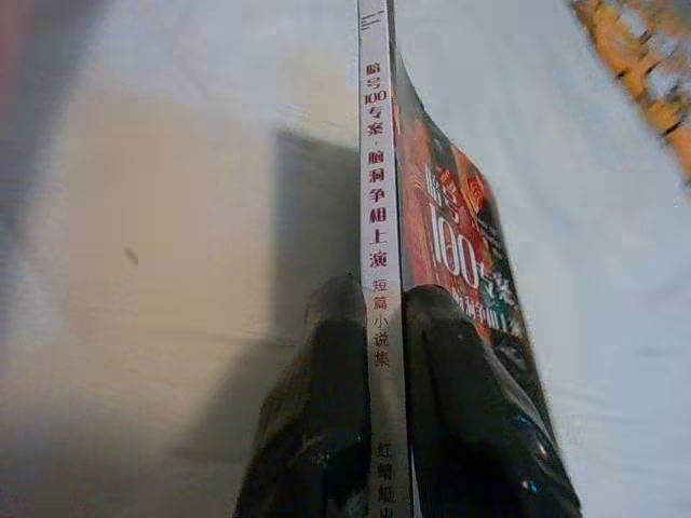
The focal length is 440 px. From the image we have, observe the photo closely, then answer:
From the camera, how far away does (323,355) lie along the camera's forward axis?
0.068 meters

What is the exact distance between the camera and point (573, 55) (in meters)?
0.514

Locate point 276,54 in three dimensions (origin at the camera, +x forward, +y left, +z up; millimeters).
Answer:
(219, 36, 104)

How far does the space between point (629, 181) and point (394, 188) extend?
1.285 ft

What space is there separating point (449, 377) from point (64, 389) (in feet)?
0.302

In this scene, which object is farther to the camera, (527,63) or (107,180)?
(527,63)

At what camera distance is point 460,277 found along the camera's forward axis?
0.169m

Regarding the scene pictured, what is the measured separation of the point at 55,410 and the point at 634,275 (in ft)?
1.124

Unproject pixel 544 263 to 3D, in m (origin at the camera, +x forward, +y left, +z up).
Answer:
(0.257, -0.115, -0.001)

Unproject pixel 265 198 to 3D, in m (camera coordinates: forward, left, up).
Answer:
(0.167, 0.032, 0.024)

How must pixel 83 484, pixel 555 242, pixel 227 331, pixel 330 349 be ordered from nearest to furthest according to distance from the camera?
1. pixel 330 349
2. pixel 83 484
3. pixel 227 331
4. pixel 555 242

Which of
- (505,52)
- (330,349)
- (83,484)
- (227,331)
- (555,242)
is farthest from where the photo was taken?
(505,52)

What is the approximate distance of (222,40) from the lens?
0.664 feet

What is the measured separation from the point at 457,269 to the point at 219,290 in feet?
0.288

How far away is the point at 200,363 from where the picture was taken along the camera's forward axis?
0.409ft

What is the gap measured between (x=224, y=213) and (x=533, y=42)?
0.448m

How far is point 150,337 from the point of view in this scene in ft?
0.396

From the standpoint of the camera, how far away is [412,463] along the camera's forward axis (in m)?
0.076

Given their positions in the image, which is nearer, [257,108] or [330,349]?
[330,349]

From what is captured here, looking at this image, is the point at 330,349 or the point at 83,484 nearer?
the point at 330,349

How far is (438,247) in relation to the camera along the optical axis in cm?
16.0

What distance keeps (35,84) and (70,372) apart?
0.095 metres

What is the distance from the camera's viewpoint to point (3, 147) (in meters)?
0.124
